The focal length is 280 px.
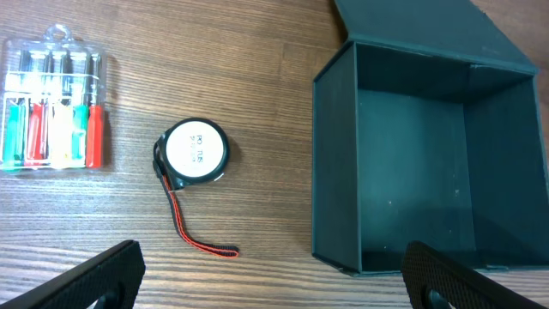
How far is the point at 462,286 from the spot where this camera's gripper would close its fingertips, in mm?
55

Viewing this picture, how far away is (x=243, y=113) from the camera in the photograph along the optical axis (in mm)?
272

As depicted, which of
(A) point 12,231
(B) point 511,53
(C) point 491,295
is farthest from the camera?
(B) point 511,53

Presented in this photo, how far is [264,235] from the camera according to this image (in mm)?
258

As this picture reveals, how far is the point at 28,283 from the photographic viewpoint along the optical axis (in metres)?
0.210

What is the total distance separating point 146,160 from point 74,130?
5.8 centimetres

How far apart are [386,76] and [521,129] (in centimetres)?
14.1

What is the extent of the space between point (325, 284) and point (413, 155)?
169 millimetres

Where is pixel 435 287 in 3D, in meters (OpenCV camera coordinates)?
(0.045, 0.037, 0.078)

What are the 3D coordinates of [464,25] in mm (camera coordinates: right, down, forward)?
(198, -136, 287)

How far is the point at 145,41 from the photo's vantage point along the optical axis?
261 millimetres

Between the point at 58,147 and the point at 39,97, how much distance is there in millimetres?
45

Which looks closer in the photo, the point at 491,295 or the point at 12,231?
the point at 491,295

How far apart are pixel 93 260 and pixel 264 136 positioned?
20.7 centimetres

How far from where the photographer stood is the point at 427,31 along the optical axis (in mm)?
258

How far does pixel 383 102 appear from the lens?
0.311 m

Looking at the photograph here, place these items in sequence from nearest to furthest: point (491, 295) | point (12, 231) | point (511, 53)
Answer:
point (491, 295) → point (12, 231) → point (511, 53)

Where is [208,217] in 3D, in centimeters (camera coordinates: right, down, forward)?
(-5.9, 5.5, 24.9)

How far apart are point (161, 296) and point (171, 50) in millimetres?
221

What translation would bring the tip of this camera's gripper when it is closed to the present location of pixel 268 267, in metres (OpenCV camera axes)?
(-0.005, 0.068, 0.159)

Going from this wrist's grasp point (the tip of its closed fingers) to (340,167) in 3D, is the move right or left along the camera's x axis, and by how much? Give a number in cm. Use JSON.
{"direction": "right", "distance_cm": 5.4}

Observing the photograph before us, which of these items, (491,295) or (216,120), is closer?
(491,295)

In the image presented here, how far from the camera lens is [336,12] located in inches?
12.55

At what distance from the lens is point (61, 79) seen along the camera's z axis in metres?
0.227

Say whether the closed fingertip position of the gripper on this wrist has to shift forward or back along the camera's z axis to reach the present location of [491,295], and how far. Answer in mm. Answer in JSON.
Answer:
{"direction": "back", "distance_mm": 36}

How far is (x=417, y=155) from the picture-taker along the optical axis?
31.1 centimetres
